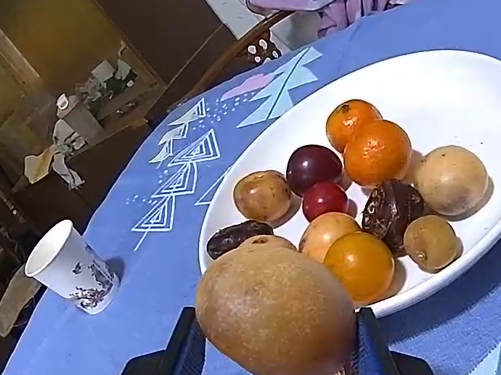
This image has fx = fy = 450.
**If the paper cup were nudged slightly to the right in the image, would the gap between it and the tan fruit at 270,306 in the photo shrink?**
Yes

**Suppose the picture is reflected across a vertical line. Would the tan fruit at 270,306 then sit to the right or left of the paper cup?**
Left

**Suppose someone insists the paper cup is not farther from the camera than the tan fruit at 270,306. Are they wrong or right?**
Wrong

